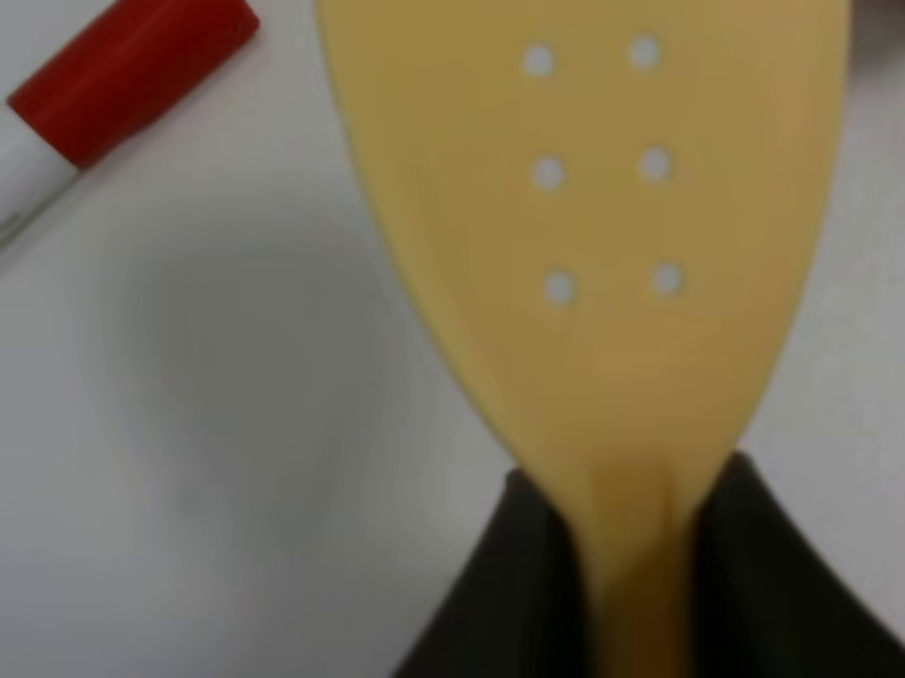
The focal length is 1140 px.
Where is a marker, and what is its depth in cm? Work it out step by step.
Pixel: (113, 77)
Opposite edges: (59, 50), (134, 134)
Apparent size = √((134 - 59)² + (134 - 50)²) = 113 px
Physical size ≈ 1.7 cm
Depth = focal length × physical size / apparent size = 1140 × 1.7 / 113 = 17.2 cm
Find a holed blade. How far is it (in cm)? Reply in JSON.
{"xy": [592, 113], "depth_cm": 9.3}
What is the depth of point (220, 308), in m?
0.182
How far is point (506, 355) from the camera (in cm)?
9.4
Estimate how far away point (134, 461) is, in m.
0.175
